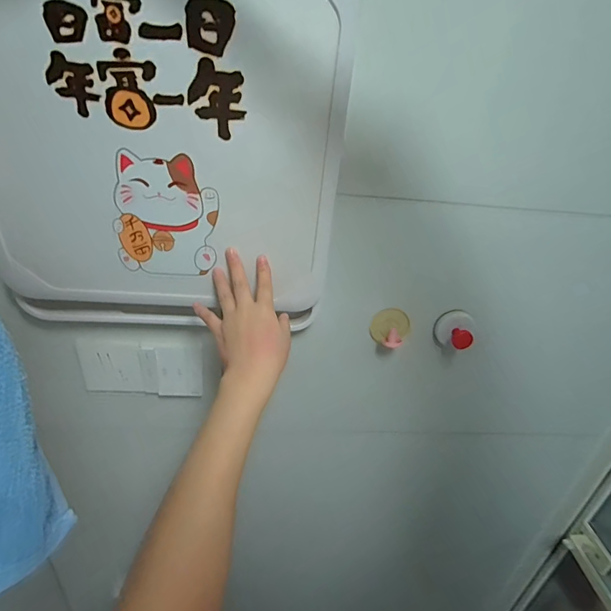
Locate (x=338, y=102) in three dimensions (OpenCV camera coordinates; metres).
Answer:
(0.032, -0.200, 0.394)

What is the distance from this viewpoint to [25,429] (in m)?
0.19

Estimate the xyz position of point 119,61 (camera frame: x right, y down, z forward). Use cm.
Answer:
(-16.8, -22.1, 36.2)

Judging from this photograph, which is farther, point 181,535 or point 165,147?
point 165,147

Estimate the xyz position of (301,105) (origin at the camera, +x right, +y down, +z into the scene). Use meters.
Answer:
(-0.004, -0.196, 0.391)

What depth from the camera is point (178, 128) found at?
393mm

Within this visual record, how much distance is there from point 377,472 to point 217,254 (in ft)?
2.69

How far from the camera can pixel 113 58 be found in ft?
1.19

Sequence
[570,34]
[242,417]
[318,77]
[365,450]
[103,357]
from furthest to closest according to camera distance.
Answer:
[365,450] → [570,34] → [103,357] → [318,77] → [242,417]

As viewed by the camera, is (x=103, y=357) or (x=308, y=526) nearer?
(x=103, y=357)

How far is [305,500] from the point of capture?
110.7 centimetres

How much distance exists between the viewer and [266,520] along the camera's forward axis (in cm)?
111.1

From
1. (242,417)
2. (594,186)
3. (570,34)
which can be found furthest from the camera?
(594,186)

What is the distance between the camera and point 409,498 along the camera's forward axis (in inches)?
40.76

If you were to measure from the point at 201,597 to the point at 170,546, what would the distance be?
38 millimetres

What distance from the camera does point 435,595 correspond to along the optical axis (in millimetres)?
1038

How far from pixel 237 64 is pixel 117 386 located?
1.507 feet

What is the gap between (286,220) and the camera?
0.45m

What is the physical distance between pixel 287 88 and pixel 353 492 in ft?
3.30

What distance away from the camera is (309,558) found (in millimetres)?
1122

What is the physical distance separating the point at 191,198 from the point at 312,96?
16.1 cm

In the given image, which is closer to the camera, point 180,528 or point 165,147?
point 180,528

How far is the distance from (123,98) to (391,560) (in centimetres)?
119.0
